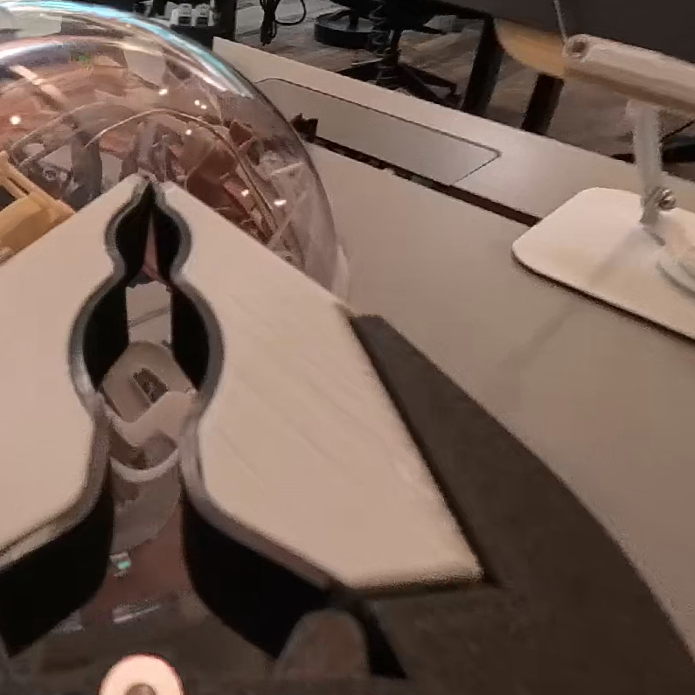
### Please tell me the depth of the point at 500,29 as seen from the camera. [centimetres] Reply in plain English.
The picture puts the point at 500,29 at a depth of 46.3 cm.

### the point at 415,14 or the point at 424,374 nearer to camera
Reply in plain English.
Comparing how far the point at 415,14 and the point at 424,374 are from the camera, the nearer is the point at 424,374.

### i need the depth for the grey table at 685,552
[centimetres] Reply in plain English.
The picture puts the grey table at 685,552 at a depth of 34.3 cm.

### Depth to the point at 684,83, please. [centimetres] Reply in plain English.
The point at 684,83 appears at a camera distance of 39.2 cm.

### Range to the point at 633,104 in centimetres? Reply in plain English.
The camera sees the point at 633,104 at a depth of 45.8 cm.

